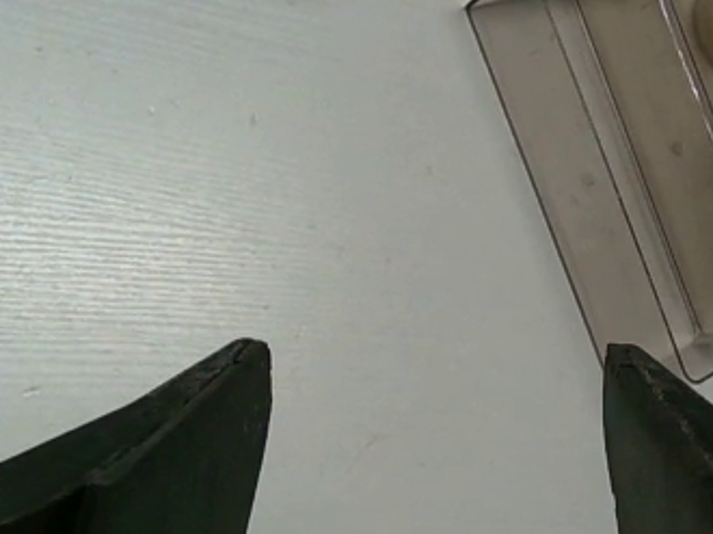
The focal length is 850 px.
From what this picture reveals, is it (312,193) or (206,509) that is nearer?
(206,509)

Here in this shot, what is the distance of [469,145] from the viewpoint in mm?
440

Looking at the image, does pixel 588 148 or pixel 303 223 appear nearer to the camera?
pixel 303 223

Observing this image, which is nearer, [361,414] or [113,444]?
[113,444]

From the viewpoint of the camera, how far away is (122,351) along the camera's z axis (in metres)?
0.354

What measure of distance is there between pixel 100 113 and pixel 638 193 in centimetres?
29.5

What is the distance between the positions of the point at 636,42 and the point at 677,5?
0.049 m

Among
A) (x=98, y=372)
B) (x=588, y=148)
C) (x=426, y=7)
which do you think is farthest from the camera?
(x=588, y=148)

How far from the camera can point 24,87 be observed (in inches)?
14.05

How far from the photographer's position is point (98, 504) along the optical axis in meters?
0.085

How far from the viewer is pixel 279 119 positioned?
40.0cm

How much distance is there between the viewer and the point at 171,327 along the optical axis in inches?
14.31

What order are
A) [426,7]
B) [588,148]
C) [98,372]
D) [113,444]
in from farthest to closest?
1. [588,148]
2. [426,7]
3. [98,372]
4. [113,444]

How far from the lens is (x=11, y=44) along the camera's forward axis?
358 millimetres

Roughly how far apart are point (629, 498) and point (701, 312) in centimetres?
40.6

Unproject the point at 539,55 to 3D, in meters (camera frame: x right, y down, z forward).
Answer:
(0.103, -0.120, 0.470)

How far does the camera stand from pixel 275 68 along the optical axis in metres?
0.403

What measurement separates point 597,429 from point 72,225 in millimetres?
277

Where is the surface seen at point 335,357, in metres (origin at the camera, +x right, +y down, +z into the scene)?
(-0.008, 0.041, 0.390)

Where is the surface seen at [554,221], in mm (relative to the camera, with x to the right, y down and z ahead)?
(108, -25, 454)

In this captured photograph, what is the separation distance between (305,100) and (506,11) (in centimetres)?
13.7

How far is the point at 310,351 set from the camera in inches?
15.18

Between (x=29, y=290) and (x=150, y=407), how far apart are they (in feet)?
0.828
